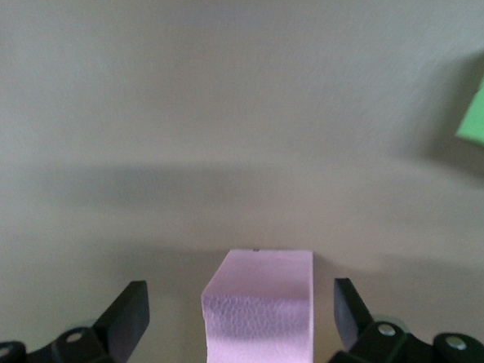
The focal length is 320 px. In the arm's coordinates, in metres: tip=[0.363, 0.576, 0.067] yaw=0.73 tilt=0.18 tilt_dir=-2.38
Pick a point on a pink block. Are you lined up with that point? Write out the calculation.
Pink block: pixel (259, 303)
Where the gripper would land: (264, 239)
Gap right in the picture ≈ 0.009 m
Gap up in the picture ≈ -0.013 m
Picture right, in the arm's axes = (cos(yaw), sin(yaw)) = (cos(0.73), sin(0.73)) = (0.745, 0.667)
Picture up, in the arm's axes = (-sin(yaw), cos(yaw)) = (-0.667, 0.745)
Move = gap right × picture right + gap up × picture up = 0.009 × (0.745, 0.667) + (-0.013) × (-0.667, 0.745) = (0.015, -0.004) m
Target = tip + move = (0.363, 0.576) + (0.015, -0.004) = (0.378, 0.572) m
Distance to move = √(0.015² + (-0.004)²) = 0.016 m
Lined up (within 0.02 m)? 0.016 < 0.02, so yes
